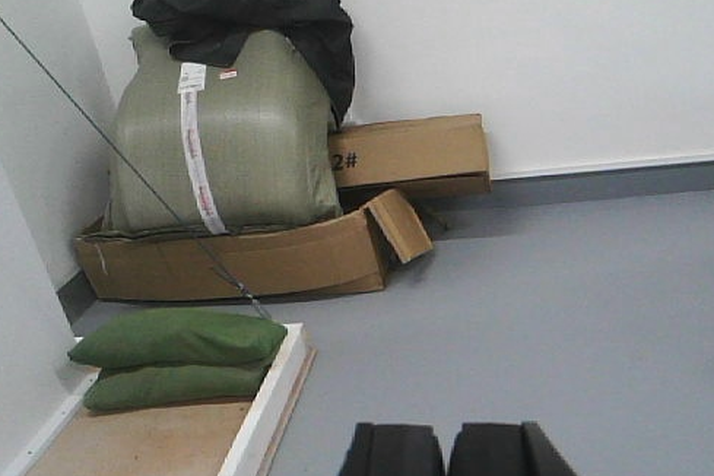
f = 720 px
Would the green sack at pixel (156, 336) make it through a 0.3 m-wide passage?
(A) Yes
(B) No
A
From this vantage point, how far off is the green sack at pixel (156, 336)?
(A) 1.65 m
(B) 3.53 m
A
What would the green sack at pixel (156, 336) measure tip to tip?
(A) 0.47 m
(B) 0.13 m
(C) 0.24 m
A
